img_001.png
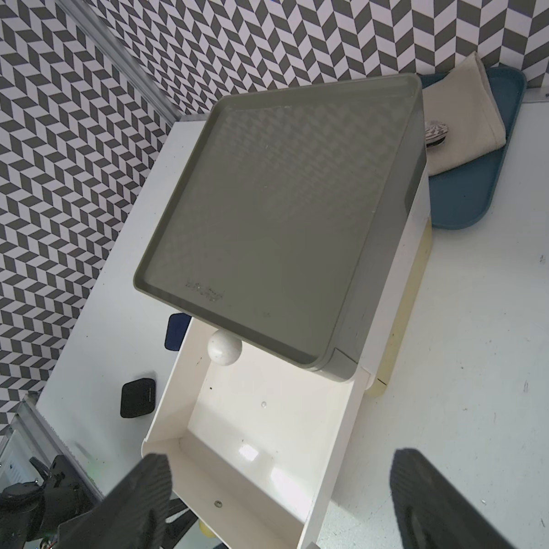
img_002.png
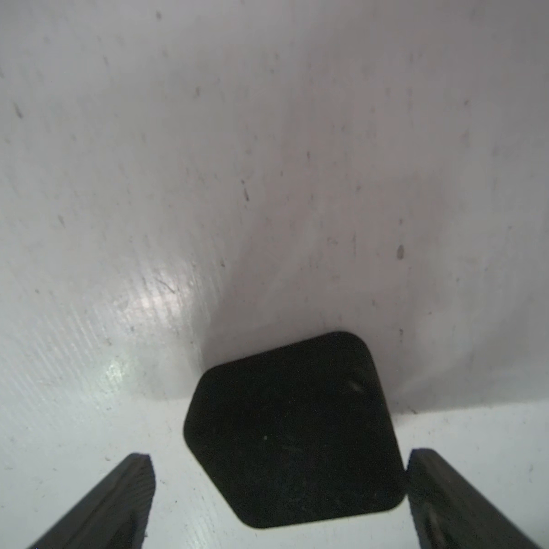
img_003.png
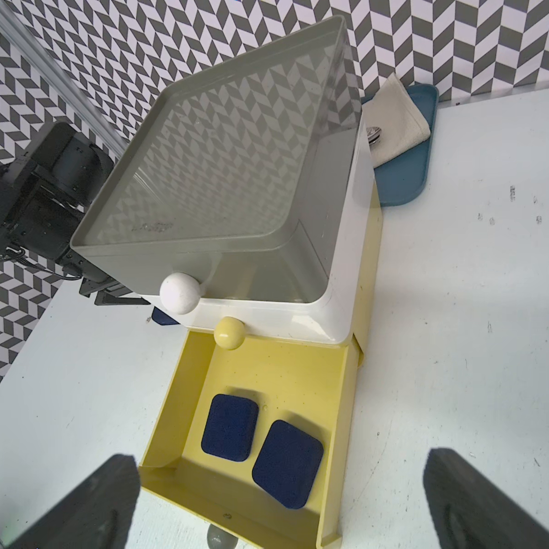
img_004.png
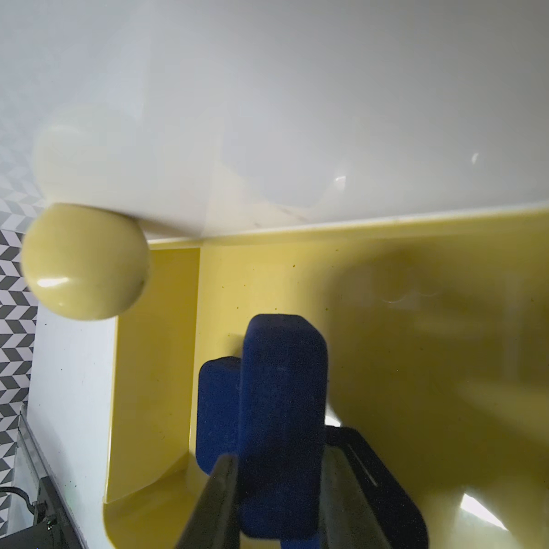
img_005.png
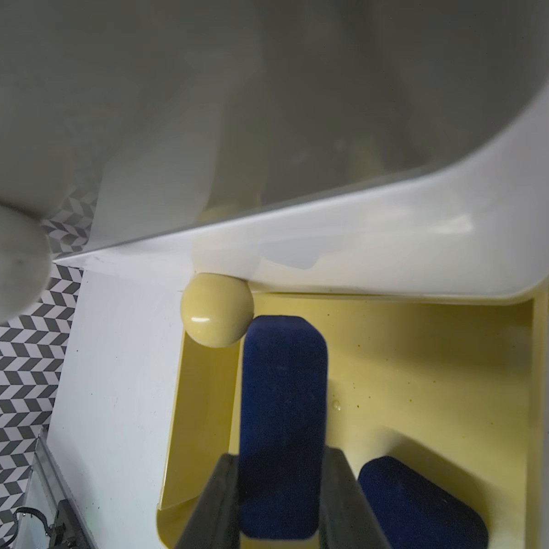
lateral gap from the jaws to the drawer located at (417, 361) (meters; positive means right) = 0.081
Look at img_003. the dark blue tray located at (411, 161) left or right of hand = right
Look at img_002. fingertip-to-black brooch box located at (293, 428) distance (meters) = 0.024
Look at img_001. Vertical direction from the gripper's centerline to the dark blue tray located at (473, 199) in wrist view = up
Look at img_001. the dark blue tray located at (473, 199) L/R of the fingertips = right
